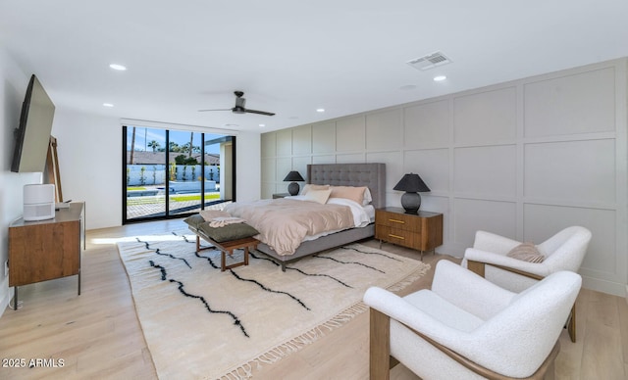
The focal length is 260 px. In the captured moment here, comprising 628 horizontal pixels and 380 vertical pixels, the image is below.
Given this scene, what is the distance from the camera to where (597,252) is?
2.89 m

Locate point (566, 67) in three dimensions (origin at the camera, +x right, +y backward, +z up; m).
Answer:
(2.83, -2.96, 1.38)

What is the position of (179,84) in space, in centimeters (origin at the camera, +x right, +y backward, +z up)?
(-182, -356, 142)

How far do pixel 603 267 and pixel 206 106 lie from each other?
5.84 metres

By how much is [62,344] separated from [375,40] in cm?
353

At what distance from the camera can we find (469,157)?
3.80 meters

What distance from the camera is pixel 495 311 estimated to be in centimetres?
155

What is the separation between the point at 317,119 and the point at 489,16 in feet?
13.6

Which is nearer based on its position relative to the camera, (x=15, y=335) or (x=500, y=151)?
(x=15, y=335)

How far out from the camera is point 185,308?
248 centimetres

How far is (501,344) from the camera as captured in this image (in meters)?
1.05

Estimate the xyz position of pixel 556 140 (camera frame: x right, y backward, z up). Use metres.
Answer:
(2.83, -3.08, 0.58)

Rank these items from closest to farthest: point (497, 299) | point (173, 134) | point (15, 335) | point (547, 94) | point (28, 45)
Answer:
point (497, 299), point (15, 335), point (28, 45), point (547, 94), point (173, 134)

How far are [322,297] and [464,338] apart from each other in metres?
1.73

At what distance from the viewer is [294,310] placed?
243 centimetres

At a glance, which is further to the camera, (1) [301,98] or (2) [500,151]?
(1) [301,98]

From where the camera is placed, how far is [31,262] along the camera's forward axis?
2475 mm

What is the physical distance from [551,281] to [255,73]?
3248 mm

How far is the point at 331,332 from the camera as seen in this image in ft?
7.04

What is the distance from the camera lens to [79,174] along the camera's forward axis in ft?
17.8

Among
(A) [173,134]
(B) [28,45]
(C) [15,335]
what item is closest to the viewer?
(C) [15,335]

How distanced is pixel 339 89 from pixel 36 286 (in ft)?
14.2
